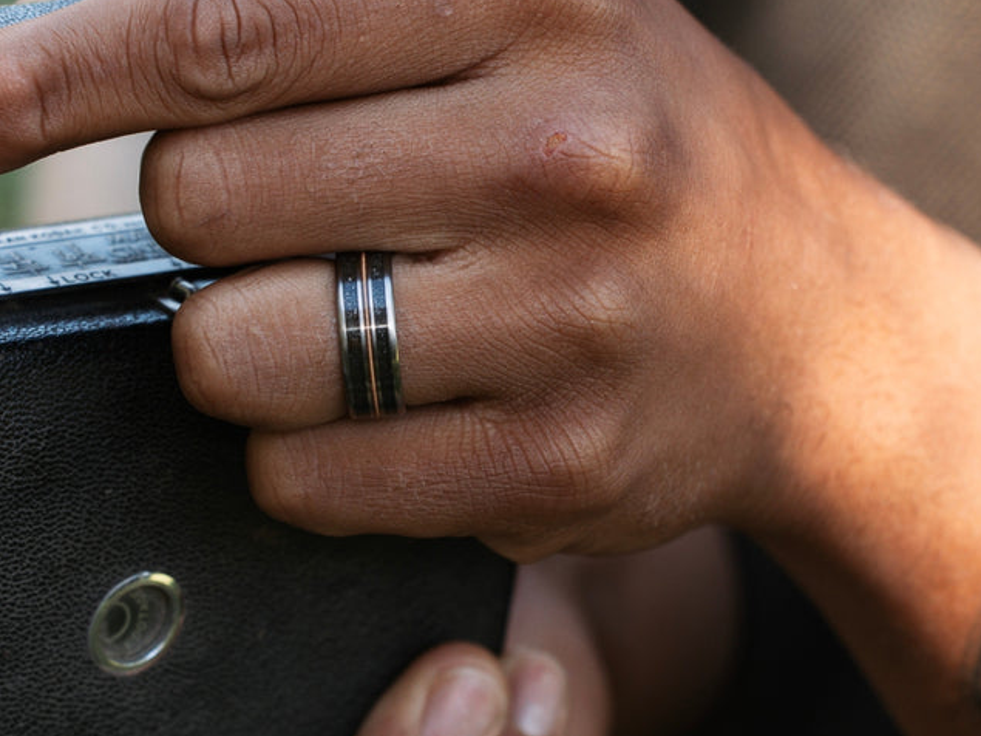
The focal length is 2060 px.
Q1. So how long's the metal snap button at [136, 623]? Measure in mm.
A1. I make the metal snap button at [136, 623] about 15 mm.

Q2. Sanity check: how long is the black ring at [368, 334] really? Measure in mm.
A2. 20 mm.

